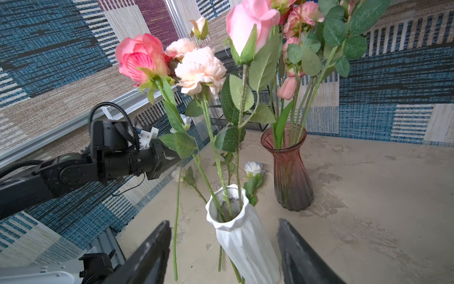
(1) Need to move the gripper away from the thick stem located at x=204, y=99 — which way sideways should it go?
A) right B) left
Solution: A
(2) The white vase located at x=243, y=240 won't move. To reach it, does the thick stem located at x=204, y=99 go up or down in the image?
A) up B) down
Solution: B
(3) What horizontal direction in the frame should the white vase located at x=243, y=240 be shifted so that it lines up with the gripper?
A) right B) left
Solution: B
(4) i'm wondering: would 38 mm forward leave the fingertips short of the white vase located at x=243, y=240?
A) No B) Yes
Solution: B
(5) moving the gripper 100 mm forward: do the fingertips end up short of the thick stem located at x=204, y=99?
A) Yes B) No
Solution: A
